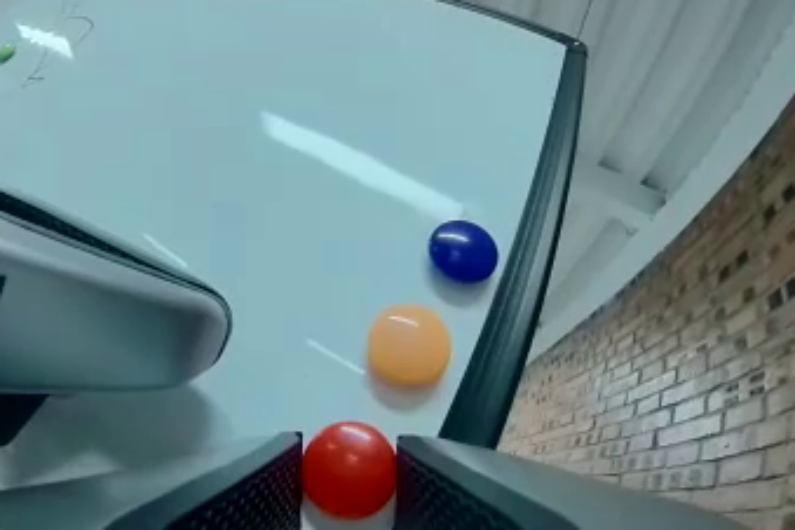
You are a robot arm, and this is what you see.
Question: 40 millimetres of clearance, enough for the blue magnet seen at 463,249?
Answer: yes

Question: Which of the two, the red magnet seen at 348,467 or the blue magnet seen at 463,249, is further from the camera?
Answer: the blue magnet

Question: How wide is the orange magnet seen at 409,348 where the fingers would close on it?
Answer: 28 millimetres

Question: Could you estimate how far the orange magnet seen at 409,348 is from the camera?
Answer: 119 millimetres

